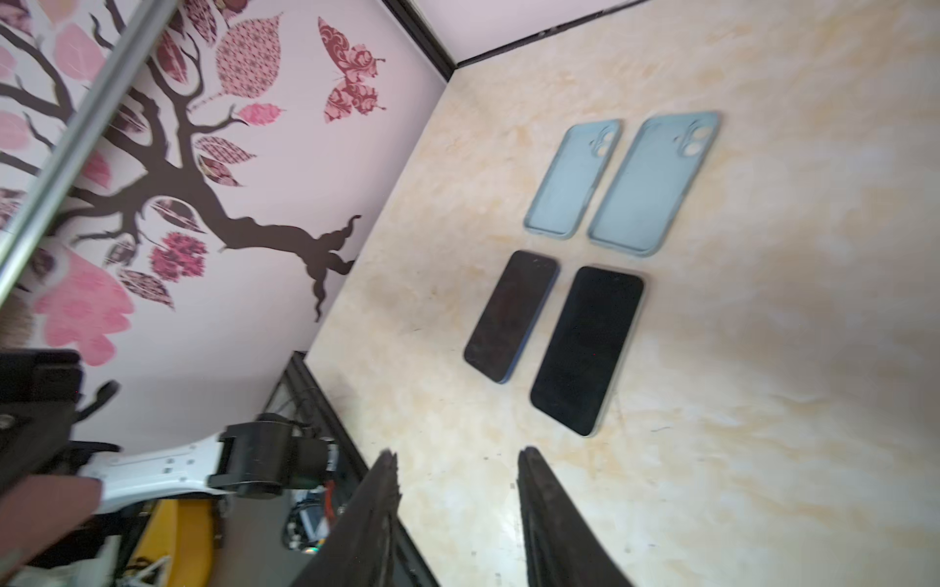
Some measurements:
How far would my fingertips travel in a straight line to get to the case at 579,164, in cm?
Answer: 39.9 centimetres.
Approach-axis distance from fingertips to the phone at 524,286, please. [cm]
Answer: 28.1 centimetres.
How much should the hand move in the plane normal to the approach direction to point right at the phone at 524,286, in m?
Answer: 0.084 metres to the right; 0.095 metres down.
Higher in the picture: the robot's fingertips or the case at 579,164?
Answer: The case at 579,164.
